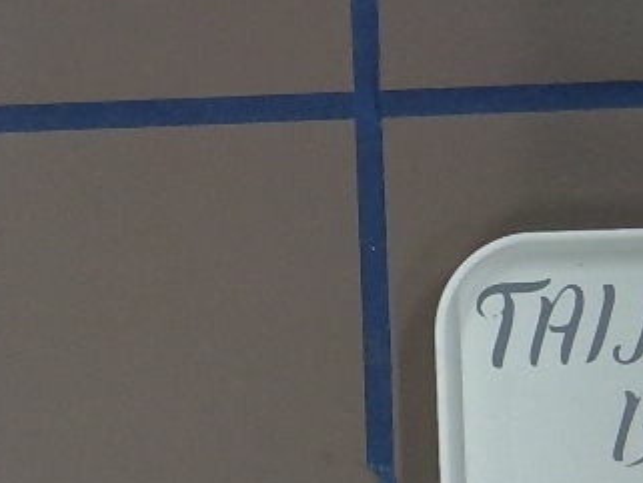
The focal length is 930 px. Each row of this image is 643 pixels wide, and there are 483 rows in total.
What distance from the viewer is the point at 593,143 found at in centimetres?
34.7

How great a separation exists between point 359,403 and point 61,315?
114 millimetres

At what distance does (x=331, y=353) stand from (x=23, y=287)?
0.115m

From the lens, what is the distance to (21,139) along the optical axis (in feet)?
1.097

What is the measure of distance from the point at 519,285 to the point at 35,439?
7.27 inches

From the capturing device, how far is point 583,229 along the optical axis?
13.62 inches

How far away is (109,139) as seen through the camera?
0.336 metres

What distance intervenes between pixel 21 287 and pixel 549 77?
0.207m

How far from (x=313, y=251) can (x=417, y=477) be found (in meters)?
0.091

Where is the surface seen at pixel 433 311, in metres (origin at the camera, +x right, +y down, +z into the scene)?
(0.041, 0.026, 0.341)

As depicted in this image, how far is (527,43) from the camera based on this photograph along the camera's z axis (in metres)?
0.347

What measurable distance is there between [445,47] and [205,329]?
13.4 cm

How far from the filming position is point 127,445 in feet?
1.094

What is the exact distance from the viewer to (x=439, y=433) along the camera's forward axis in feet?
1.084

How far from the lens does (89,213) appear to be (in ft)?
1.100

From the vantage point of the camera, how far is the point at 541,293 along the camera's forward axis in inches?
13.43

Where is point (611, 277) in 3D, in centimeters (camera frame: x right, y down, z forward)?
(10.4, 1.3, 34.3)

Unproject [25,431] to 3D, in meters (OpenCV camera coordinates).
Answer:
(-0.108, 0.069, 0.331)
